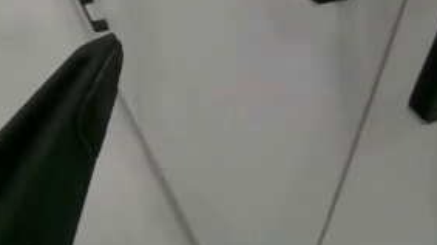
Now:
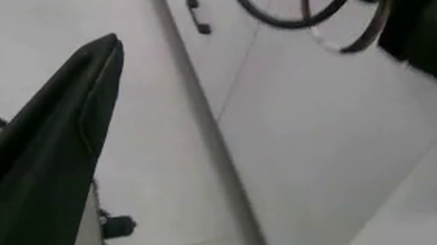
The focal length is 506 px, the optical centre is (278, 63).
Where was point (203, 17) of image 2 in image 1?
[99, 12]
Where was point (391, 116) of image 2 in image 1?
[258, 98]
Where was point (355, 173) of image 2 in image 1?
[252, 181]
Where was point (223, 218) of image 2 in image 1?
out of view
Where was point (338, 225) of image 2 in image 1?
out of view
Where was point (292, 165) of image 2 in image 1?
[206, 175]
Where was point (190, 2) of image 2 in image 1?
out of view
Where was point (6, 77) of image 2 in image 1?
out of view
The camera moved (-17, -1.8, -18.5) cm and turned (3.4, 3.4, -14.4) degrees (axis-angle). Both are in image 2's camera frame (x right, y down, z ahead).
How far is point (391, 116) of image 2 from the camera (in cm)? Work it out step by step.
Match in image 1: (258, 98)
Lens distortion: small
Without the rotation = (258, 98) rotated by (-3.4, -3.4, 14.4) degrees = (216, 118)
Disparity in x = 216 - 391 = -175 px
Pixels from centre = 216 - 278 = -62 px
Depth = (focal length · move right - pixels from centre · move ahead) / disparity = (506 · (-17) - (-62) · (-18.5)) / (-175) = (-8602 - 1147) / (-175) = -9749 / (-175) = 55.7 cm
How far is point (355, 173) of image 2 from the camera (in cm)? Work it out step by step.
Match in image 1: (252, 181)
Lens distortion: small
Without the rotation = (252, 181) rotated by (-3.4, -3.4, 14.4) degrees = (188, 199)
Disparity in x = 188 - 355 = -167 px
Pixels from centre = 188 - 278 = -90 px
Depth = (focal length · move right - pixels from centre · move ahead) / disparity = (506 · (-17) - (-90) · (-18.5)) / (-167) = (-8602 - 1665) / (-167) = -10267 / (-167) = 61.5 cm
